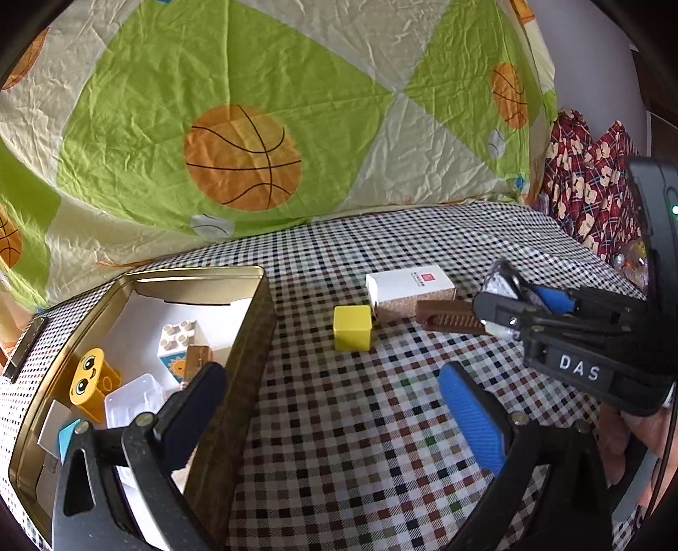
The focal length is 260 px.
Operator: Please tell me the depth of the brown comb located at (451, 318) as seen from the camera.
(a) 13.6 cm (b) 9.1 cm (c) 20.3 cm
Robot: c
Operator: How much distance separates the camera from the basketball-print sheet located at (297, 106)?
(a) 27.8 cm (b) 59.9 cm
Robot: a
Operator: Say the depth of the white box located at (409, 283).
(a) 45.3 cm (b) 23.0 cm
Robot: b
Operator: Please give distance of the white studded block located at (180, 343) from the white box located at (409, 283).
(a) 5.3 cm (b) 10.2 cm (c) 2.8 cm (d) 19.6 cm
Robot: d
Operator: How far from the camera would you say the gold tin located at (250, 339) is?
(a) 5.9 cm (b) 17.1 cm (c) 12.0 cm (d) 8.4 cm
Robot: b
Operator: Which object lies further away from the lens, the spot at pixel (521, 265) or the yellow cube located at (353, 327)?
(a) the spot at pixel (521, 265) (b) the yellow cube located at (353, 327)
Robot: a
